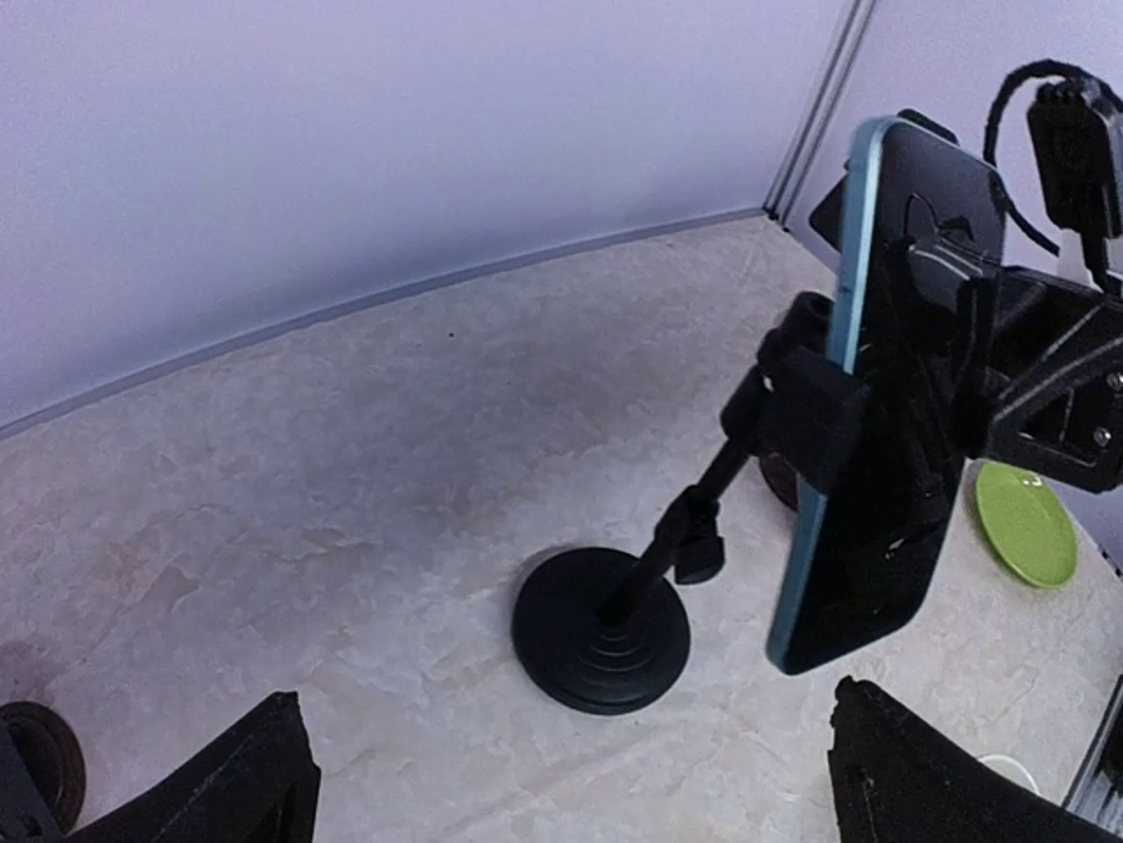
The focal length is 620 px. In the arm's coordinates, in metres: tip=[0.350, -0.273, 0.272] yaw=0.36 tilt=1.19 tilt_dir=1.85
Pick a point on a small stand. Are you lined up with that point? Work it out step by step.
Small stand: pixel (599, 627)
Where the gripper would land if lowered straight down: (482, 830)
Gap right in the picture ≈ 0.064 m
Gap up in the picture ≈ 0.121 m
Picture right, in the arm's axes = (cos(yaw), sin(yaw)) = (cos(0.36), sin(0.36)) = (0.936, 0.352)
Picture up, in the arm's axes = (-sin(yaw), cos(yaw)) = (-0.352, 0.936)
Move = gap right * picture right + gap up * picture up = 0.064 * (0.936, 0.352) + 0.121 * (-0.352, 0.936) = (0.017, 0.136) m
Target = tip + move = (0.350, -0.273) + (0.017, 0.136) = (0.367, -0.137) m
Distance to move = sqrt(0.017^2 + 0.136^2) = 0.137 m
Lined up (within 0.02 m)? 0.137 >= 0.02, so no
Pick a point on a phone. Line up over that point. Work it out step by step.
Phone: pixel (922, 202)
Where the gripper would land if lowered straight down: (482, 830)
Gap right in the picture ≈ 0.072 m
Gap up in the picture ≈ 0.090 m
Picture right, in the arm's axes = (cos(yaw), sin(yaw)) = (cos(0.36), sin(0.36)) = (0.936, 0.352)
Picture up, in the arm's axes = (-sin(yaw), cos(yaw)) = (-0.352, 0.936)
Move = gap right * picture right + gap up * picture up = 0.072 * (0.936, 0.352) + 0.090 * (-0.352, 0.936) = (0.036, 0.110) m
Target = tip + move = (0.350, -0.273) + (0.036, 0.110) = (0.386, -0.163) m
Distance to move = sqrt(0.036^2 + 0.110^2) = 0.116 m
Lined up before the move (within 0.02 m)? 0.116 >= 0.02, so no
